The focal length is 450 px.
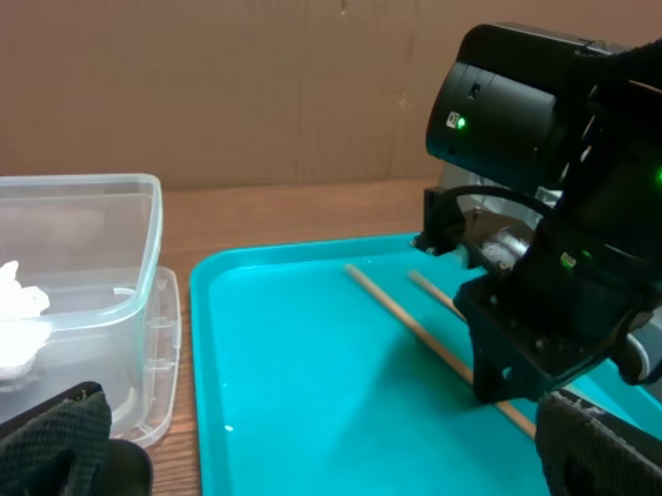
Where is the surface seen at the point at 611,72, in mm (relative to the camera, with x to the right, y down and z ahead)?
(111, -70, 177)

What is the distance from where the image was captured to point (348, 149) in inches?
24.72

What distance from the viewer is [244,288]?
409mm

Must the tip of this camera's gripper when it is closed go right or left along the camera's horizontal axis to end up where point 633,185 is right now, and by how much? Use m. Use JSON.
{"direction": "right", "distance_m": 0.122}

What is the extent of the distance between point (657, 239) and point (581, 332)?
0.065 meters

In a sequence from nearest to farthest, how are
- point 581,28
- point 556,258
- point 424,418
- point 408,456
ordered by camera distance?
point 556,258, point 408,456, point 424,418, point 581,28

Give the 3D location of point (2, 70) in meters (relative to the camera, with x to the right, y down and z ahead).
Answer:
(-0.355, -0.191, 0.474)

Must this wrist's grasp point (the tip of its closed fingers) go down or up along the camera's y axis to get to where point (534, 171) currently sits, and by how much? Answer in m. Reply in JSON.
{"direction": "up", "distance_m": 0.068}

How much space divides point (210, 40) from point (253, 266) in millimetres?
275

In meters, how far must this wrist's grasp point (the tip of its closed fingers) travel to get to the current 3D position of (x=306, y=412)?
0.215

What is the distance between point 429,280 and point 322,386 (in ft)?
0.571

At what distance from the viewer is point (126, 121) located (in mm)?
532

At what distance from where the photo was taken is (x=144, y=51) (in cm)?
50.1

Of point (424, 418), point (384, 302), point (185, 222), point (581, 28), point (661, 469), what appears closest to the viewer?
point (661, 469)

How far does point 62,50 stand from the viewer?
1.575ft

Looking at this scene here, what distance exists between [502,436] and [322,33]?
0.474 metres

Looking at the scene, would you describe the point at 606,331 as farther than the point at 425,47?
No

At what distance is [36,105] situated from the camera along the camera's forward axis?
1.637 feet

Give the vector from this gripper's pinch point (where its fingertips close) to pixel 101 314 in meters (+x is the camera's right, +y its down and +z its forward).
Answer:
(-0.107, -0.002, 0.116)

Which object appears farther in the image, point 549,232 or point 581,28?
point 581,28

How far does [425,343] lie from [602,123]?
8.70 inches

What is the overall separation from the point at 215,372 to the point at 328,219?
0.891 feet

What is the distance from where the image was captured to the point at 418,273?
0.448 m

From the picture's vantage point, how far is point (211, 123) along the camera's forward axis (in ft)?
1.836

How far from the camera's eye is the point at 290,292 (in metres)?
0.409

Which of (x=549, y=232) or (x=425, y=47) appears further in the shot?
(x=425, y=47)

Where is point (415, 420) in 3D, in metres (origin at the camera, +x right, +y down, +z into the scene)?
(0.056, 0.115, 0.297)
